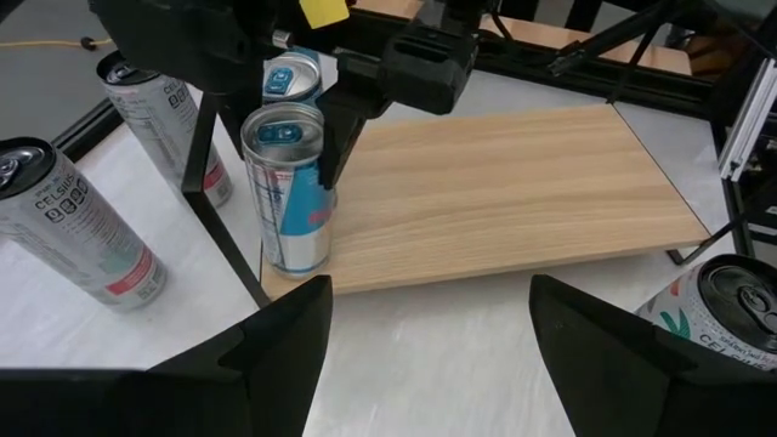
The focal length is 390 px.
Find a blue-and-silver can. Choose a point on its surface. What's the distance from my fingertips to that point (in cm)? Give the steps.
Where the fingertips would meet: at (428, 290), depth ≈ 11.0 cm
Blue-and-silver can: at (282, 132), depth ≈ 22.7 cm
Ahead = object depth - fingertip depth = 22.7 - 11.0 = 11.7 cm
Right of the fingertips ≈ -7.4 cm
Down from the fingertips ≈ -7.1 cm
Total distance = sqrt(ahead^2 + right^2 + down^2) = sqrt(11.7^2 + (-7.4)^2 + (-7.1)^2) = 15.6 cm
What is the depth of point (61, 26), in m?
2.25
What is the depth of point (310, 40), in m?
0.19
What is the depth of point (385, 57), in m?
0.17
